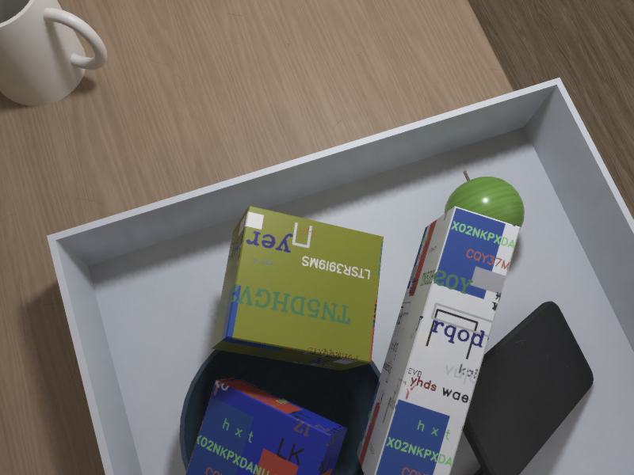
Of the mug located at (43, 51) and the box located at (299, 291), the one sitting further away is the mug.
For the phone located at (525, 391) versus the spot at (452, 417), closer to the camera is the spot at (452, 417).
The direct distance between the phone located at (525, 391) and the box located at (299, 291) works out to 0.178 metres.
